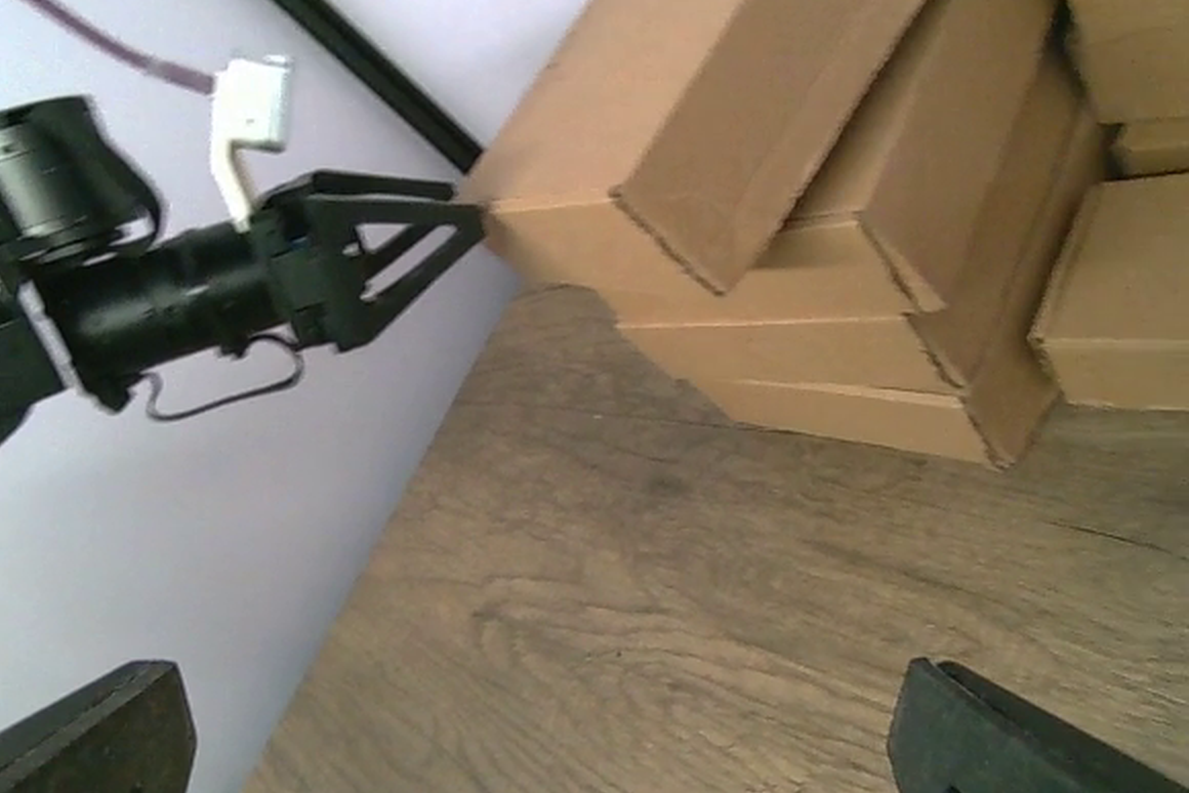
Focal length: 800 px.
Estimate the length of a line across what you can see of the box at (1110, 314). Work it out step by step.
True size ~ 10.6 cm
Endpoints: (1110, 183), (1110, 404)
Apparent size = 404 - 183 = 221 px
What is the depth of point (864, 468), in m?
0.46
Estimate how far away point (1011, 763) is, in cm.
7.7
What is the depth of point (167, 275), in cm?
36.9
